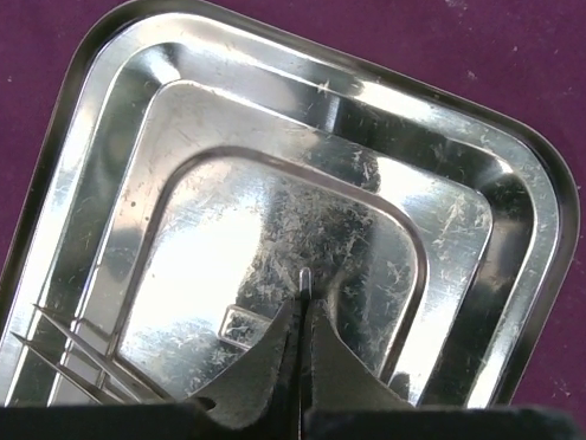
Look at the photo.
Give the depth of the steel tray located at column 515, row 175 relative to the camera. 13.7 cm.
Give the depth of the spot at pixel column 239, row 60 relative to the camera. 14.8 cm.
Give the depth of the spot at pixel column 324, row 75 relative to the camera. 14.4 cm.
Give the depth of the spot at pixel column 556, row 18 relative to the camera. 13.6 cm.
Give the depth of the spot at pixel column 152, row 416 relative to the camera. 3.3 cm.
